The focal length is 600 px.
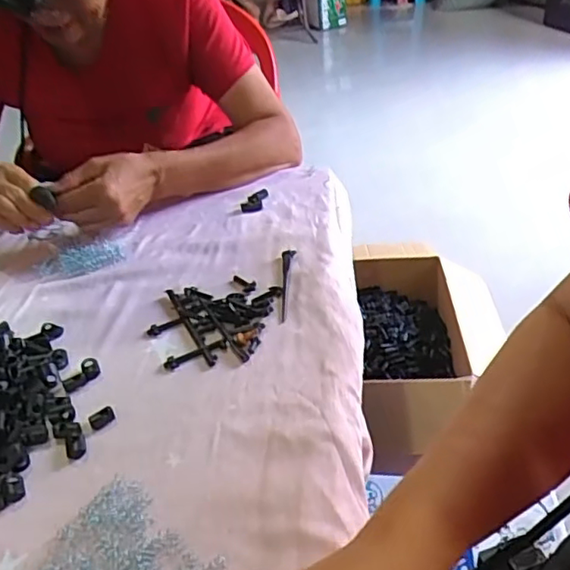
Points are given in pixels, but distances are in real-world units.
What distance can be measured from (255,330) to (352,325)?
93 mm

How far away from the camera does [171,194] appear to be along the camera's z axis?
0.778 meters

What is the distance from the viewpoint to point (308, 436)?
1.494 feet

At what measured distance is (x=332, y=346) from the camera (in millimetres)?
540

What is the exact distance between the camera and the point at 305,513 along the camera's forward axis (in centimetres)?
40.7

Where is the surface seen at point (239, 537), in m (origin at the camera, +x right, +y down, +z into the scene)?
(-0.031, 0.168, 0.400)

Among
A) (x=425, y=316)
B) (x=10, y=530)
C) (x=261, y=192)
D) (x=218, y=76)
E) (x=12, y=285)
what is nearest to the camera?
(x=10, y=530)

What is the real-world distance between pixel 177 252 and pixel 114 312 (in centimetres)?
12.2

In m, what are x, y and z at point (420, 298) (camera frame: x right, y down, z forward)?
(0.289, 0.028, 1.285)

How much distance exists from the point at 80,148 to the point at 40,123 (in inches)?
2.76

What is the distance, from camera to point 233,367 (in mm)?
534

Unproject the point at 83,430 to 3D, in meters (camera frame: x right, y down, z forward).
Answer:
(-0.163, 0.118, 0.488)

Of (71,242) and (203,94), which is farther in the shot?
(203,94)

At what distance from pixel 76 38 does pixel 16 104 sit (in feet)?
0.604

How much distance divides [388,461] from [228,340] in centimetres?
47.4

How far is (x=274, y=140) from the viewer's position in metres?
0.849

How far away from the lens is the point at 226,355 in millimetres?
546

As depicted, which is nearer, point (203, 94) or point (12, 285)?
point (12, 285)

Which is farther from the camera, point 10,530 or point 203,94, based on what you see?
point 203,94

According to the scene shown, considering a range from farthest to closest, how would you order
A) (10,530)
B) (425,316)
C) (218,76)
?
(425,316) > (218,76) > (10,530)

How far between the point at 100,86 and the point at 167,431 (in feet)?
1.932

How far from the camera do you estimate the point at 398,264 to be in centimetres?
123.4

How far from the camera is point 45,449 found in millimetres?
479
